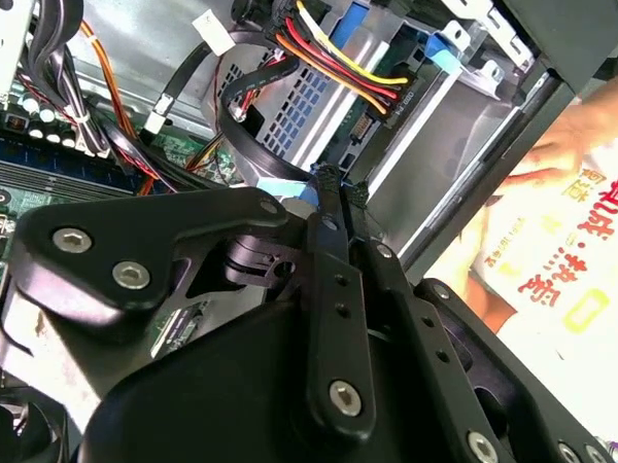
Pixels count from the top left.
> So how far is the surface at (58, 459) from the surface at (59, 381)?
I'd say 0.293m.
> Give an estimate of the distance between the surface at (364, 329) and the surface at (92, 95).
About 0.256m.
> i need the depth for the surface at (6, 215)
I'd say 0.268m.
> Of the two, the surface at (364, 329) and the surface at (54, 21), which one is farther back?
The surface at (54, 21), it's more distant.
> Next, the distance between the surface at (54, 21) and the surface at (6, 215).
roughly 0.188m
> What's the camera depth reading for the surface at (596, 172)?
Roughly 0.638m from the viewpoint.
